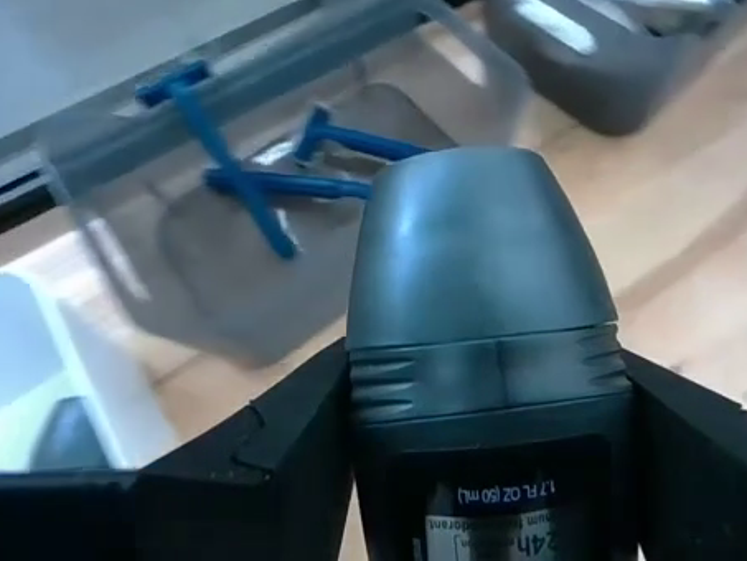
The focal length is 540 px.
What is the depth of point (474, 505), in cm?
7.3
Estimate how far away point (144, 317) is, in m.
0.28
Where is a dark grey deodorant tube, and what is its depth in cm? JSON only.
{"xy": [474, 322], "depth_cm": 7.8}
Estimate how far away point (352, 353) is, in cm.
8.4
